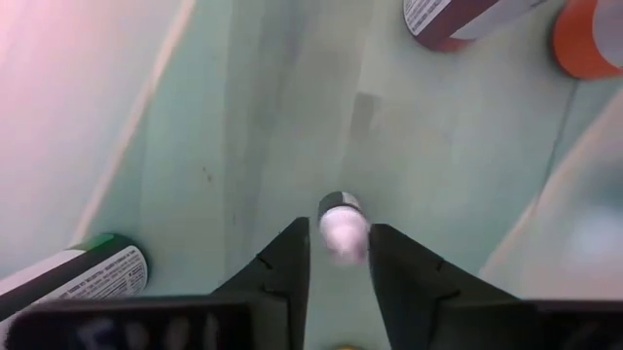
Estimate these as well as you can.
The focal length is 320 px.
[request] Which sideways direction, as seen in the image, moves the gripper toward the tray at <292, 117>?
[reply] Left.
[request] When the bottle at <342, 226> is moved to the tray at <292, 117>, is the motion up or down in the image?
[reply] Up.
